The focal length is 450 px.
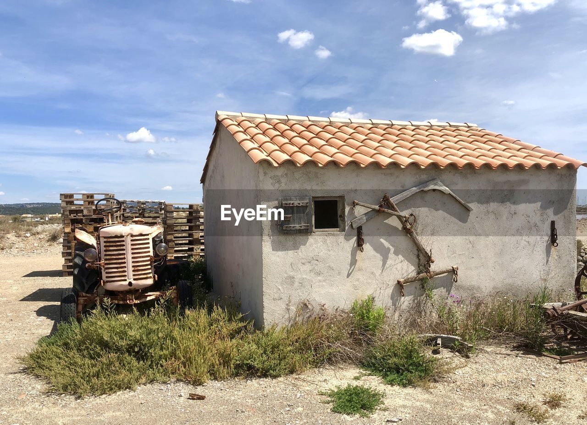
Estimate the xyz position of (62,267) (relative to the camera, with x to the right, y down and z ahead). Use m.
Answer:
(-7.48, 1.79, 14.44)

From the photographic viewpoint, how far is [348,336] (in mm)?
6156

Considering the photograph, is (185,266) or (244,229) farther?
(185,266)

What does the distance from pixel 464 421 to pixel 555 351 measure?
2727 millimetres

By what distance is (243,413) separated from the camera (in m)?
4.51

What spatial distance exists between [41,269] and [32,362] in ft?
32.8

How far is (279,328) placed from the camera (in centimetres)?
629

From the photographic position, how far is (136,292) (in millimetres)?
6973

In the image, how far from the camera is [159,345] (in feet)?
18.3

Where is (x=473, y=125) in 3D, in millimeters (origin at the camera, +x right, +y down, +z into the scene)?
(4158, -1997, 10289)

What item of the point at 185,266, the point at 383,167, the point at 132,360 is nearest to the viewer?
the point at 132,360

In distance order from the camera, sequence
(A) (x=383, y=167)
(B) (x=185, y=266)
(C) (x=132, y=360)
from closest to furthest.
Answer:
(C) (x=132, y=360) → (A) (x=383, y=167) → (B) (x=185, y=266)

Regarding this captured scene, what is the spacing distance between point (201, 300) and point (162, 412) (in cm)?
329

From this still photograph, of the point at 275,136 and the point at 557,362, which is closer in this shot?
the point at 557,362

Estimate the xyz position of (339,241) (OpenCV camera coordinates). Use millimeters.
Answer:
(670, 424, 6555)

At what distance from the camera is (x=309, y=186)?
649 centimetres

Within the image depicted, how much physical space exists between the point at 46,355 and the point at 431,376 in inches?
190

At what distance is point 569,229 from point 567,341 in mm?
2239

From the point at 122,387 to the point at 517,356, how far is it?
200 inches

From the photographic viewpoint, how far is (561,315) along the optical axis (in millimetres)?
6090

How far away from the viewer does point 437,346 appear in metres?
6.27

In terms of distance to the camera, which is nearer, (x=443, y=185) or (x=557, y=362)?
(x=557, y=362)

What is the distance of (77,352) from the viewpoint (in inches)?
220
